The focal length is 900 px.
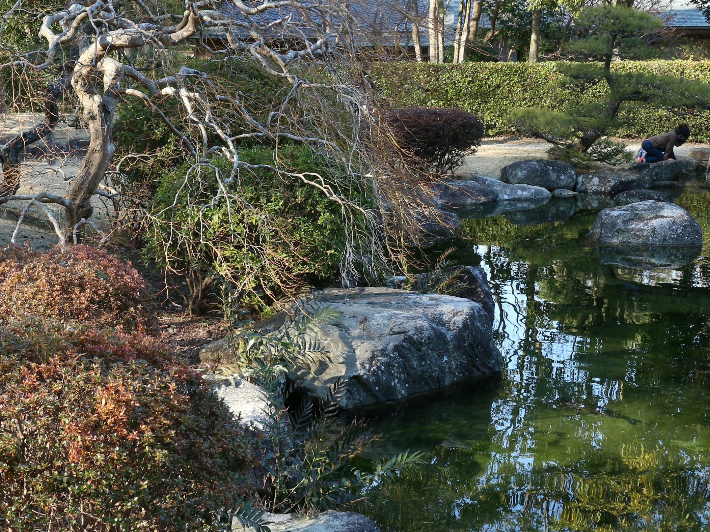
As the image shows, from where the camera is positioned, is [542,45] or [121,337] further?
[542,45]

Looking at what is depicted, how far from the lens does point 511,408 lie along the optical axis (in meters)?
6.54

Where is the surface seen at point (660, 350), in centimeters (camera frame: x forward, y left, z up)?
(793, -255, -70)

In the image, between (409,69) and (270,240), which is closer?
(270,240)

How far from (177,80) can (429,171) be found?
7791 mm

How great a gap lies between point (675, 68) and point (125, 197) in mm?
17500

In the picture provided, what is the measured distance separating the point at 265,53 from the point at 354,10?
1.11m

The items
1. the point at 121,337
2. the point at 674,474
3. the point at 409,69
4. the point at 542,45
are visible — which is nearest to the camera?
the point at 121,337

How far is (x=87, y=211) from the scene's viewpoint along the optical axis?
6892mm

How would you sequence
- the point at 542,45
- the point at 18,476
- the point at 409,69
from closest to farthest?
the point at 18,476
the point at 409,69
the point at 542,45

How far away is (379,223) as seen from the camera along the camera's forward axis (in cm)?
744

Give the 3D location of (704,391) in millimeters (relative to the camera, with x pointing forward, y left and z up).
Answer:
(6954, -2548, -914)

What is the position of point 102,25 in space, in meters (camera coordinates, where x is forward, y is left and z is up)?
(7.14, 2.07, 1.97)

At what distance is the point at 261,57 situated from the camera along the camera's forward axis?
628 cm

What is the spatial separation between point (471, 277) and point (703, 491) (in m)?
3.36

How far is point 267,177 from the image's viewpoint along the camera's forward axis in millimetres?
7408

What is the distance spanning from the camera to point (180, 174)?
7.56 meters

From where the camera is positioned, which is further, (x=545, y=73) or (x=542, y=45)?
(x=542, y=45)

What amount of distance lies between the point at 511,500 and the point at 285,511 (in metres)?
1.34

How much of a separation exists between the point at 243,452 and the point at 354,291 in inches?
143

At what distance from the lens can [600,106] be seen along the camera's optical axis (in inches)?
670

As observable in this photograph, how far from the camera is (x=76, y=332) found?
3550mm

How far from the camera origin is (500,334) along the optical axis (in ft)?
27.2
